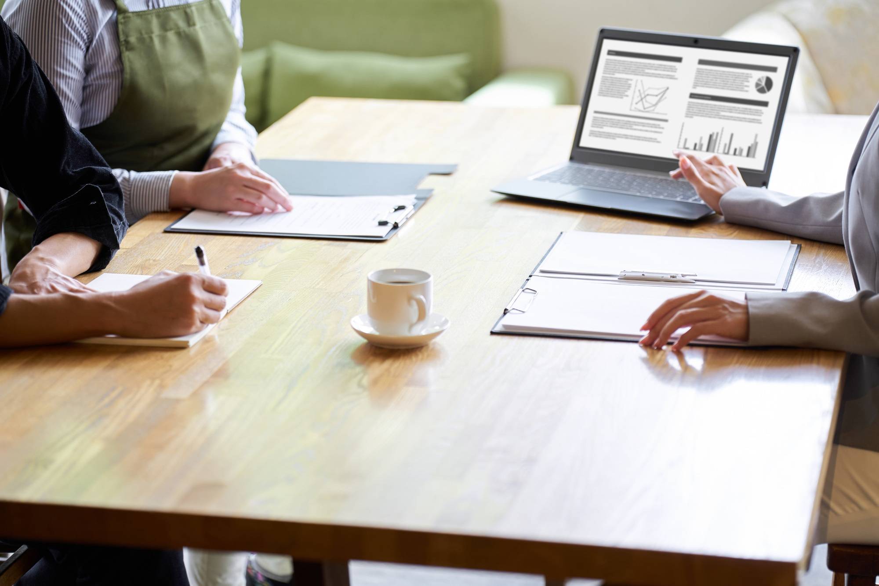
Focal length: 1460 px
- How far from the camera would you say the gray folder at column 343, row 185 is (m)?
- 1.992 metres or so.
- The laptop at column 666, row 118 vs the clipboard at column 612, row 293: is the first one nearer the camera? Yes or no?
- no
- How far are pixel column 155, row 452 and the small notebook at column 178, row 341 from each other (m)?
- Roughly 0.195 metres.
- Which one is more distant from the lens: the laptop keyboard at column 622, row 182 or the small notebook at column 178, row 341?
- The laptop keyboard is deeper.
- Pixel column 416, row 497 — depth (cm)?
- Looks like 127.4 centimetres.
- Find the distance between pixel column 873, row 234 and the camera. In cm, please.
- Close to 158.5 centimetres.
